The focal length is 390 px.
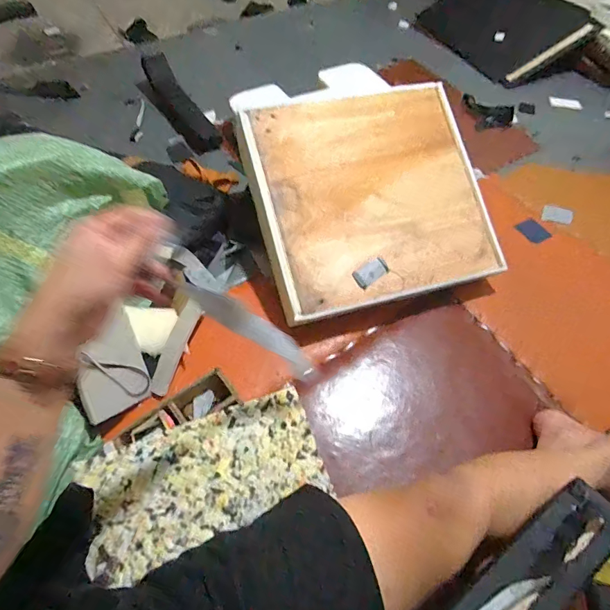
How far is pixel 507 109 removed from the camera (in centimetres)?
146.5

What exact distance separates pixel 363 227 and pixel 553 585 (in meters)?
0.689

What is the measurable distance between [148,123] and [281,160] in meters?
0.713

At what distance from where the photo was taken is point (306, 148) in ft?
2.969

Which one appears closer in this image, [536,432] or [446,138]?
[536,432]

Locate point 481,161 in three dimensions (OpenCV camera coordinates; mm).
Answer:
(617, -500, 1360)

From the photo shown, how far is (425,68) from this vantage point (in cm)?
161.8

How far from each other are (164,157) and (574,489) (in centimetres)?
130.2

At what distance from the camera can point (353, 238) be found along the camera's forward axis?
0.883 m

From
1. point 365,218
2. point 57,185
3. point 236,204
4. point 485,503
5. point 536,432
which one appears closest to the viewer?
point 485,503

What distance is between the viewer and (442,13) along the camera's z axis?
6.039 ft

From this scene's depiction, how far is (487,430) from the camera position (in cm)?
78.1

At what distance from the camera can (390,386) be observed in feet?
2.759

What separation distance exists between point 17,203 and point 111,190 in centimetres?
15.6

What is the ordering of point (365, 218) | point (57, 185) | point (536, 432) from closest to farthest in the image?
1. point (57, 185)
2. point (536, 432)
3. point (365, 218)

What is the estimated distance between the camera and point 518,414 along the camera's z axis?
30.96 inches

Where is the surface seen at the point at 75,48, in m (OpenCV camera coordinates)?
(-1.058, -1.183, 1.792)

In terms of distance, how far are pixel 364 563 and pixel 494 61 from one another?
2038 mm

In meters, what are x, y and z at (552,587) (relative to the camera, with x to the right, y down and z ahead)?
(0.309, 0.353, 0.487)

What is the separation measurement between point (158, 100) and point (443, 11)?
4.688 feet

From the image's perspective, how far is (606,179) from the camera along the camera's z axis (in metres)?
1.064

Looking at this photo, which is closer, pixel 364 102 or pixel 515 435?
pixel 515 435
